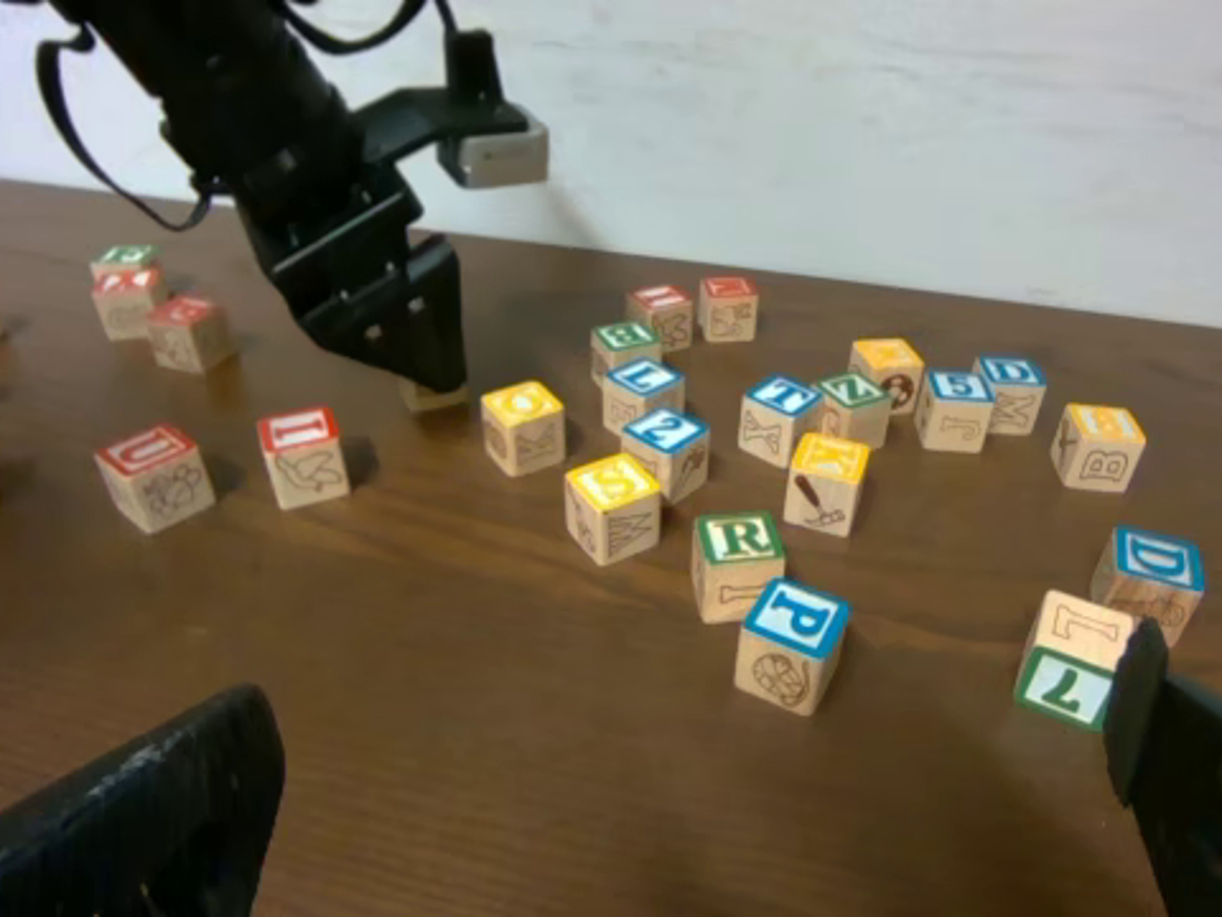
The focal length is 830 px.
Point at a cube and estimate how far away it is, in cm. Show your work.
Location: (793, 625)
Edge pixels: (769, 700), (810, 590)
Span in the image = √((810 - 769)² + (700 - 590)²) = 117 px
Physical span ≈ 4.0 cm
Distance = focal length × physical span / span in the image = 830 × 4.0 / 117 = 28.4 cm
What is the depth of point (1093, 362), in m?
0.517
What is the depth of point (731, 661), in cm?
30.4
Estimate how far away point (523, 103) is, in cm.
57.5
